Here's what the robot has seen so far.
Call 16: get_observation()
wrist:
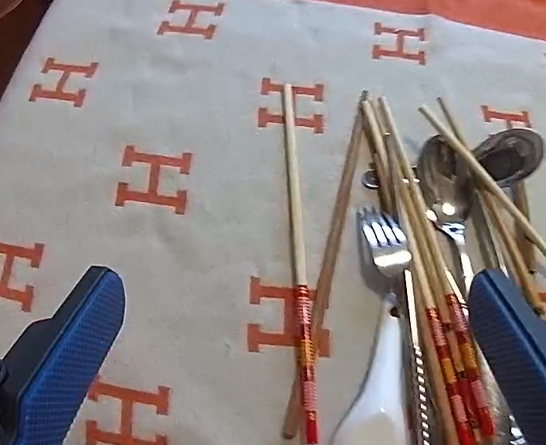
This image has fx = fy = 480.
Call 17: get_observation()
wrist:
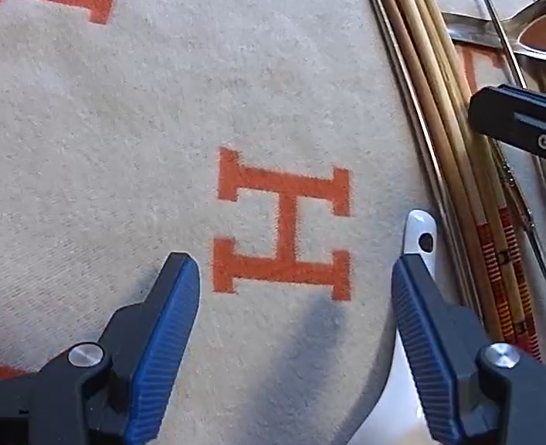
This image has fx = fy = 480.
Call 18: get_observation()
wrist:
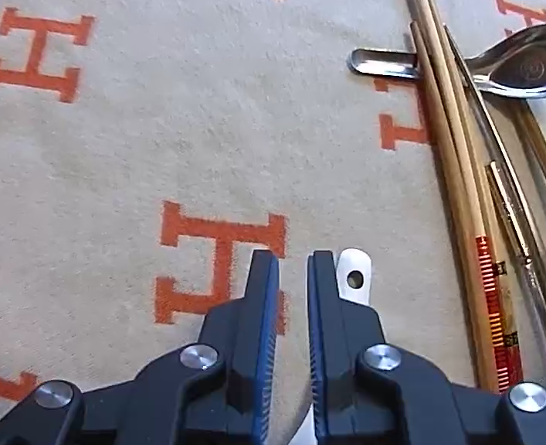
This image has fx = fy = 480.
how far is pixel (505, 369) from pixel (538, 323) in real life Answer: Best guess: 1.2 inches.
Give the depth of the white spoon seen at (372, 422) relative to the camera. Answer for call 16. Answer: Somewhere near 9.0 inches.
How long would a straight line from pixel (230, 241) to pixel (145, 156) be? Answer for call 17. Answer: My estimate is 1.4 inches.
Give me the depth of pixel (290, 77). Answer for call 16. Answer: Estimated at 13.4 inches.
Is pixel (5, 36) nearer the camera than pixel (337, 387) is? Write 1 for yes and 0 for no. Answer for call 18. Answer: 0
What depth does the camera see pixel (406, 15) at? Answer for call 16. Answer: Roughly 15.0 inches.
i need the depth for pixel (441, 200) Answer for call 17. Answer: Maybe 6.7 inches.
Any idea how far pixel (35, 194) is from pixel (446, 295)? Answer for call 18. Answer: The distance is about 6.5 inches.
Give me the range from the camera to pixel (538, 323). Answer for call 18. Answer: I'd estimate 7.3 inches.
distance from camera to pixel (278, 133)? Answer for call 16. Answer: The camera is 12.6 inches from pixel (278, 133).
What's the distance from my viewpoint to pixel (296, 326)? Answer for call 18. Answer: The camera is 6.7 inches from pixel (296, 326).
